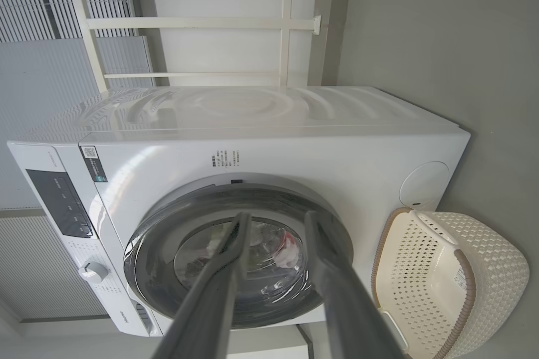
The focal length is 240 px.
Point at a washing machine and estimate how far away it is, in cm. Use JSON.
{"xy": [161, 158], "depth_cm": 39.0}
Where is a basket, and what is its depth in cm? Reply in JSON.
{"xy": [449, 282], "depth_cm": 51.8}
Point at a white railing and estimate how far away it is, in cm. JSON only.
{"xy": [287, 24], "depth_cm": 98.4}
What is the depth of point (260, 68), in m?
1.088
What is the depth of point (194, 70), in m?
1.073
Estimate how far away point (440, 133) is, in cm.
42.6
